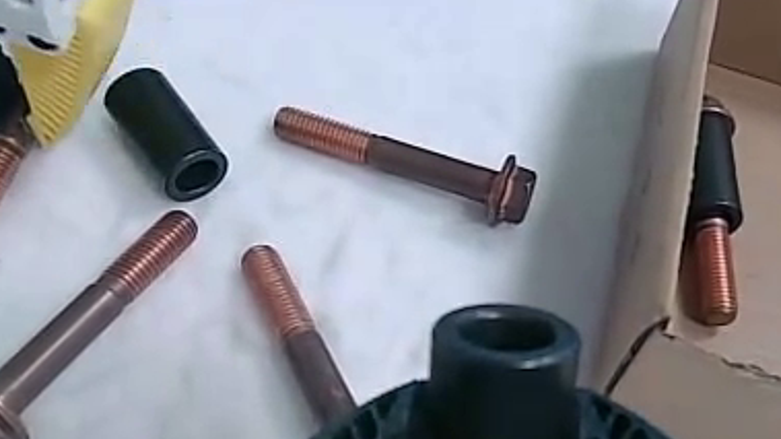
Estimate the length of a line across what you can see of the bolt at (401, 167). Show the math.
Real size ≈ 6.9 cm
Endpoints: (297, 145), (530, 195)
Apparent size = √((530 − 297)² + (195 − 145)²) = 238 px
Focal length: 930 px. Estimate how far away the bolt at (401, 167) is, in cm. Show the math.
Depth = focal length × real size / apparent size = 930 × 6.9 / 238 = 27.0 cm
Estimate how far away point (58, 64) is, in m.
0.208
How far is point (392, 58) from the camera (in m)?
0.293
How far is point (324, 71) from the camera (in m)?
0.283
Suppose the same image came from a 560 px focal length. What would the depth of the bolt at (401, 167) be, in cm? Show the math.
Depth = focal length × real size / apparent size = 560 × 6.9 / 238 = 16.2 cm
